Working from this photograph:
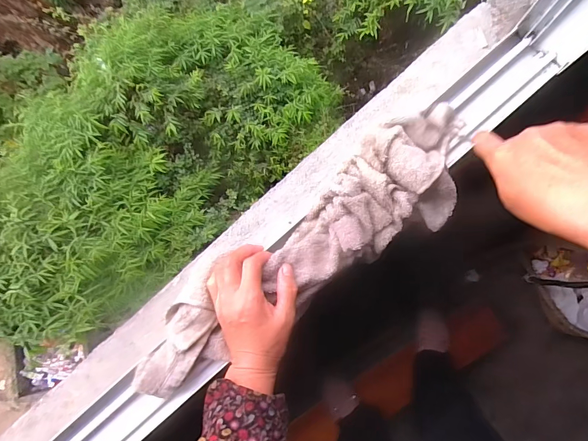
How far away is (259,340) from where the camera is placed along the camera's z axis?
1.235 ft

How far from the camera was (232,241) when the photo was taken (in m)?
0.471

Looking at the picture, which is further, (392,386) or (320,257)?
(392,386)

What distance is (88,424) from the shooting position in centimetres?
45.0

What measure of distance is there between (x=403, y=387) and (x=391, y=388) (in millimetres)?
39

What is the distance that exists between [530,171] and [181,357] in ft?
1.261

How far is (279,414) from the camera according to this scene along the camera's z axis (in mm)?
352

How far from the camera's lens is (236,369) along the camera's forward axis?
38.8 cm

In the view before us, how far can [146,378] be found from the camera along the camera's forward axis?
1.341 feet

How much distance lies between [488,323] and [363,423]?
46.1 centimetres

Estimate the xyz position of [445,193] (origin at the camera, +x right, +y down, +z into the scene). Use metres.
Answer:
(0.174, -0.031, 0.409)

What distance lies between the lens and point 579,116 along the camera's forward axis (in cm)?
51.4

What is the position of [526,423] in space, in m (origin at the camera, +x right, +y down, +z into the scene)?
(0.822, 0.717, 1.260)

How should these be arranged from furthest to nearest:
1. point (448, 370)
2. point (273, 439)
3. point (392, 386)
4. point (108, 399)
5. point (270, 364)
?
point (392, 386)
point (448, 370)
point (108, 399)
point (270, 364)
point (273, 439)

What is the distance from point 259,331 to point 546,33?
0.464 meters

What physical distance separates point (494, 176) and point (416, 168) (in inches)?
3.77

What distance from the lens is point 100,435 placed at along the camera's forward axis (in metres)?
0.454

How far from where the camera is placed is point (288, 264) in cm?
40.5

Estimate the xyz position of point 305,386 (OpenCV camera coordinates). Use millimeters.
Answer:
(35, 517, 1127)

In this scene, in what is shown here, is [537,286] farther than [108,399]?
Yes

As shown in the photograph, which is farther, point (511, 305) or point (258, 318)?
point (511, 305)

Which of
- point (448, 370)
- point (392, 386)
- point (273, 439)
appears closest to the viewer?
point (273, 439)

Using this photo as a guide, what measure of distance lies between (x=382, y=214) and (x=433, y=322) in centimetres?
80.2
